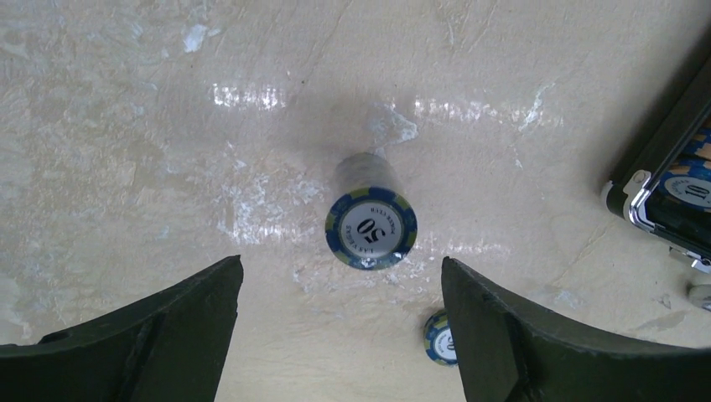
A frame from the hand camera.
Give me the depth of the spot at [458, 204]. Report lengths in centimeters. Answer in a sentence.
The z-distance from the camera to the spot at [458, 204] is 22.1 centimeters.
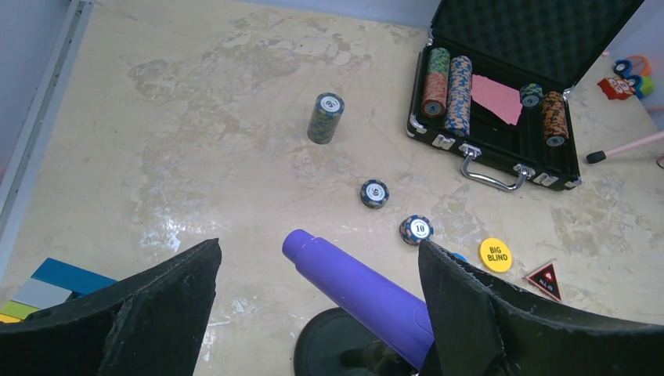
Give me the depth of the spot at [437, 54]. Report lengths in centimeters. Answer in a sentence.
The z-distance from the camera to the spot at [437, 54] is 59.3 centimeters.
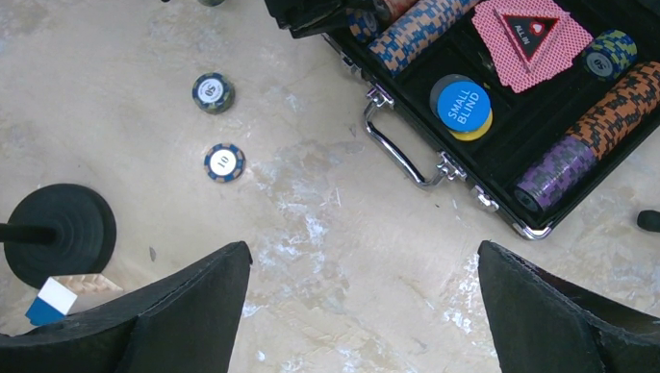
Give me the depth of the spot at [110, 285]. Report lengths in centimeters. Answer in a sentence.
The z-distance from the camera to the spot at [110, 285] is 42.8 centimeters.
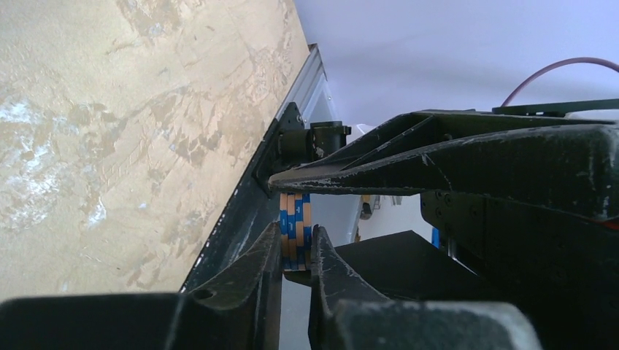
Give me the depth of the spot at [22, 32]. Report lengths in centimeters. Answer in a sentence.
The z-distance from the camera to the spot at [22, 32] is 23.4 centimeters.
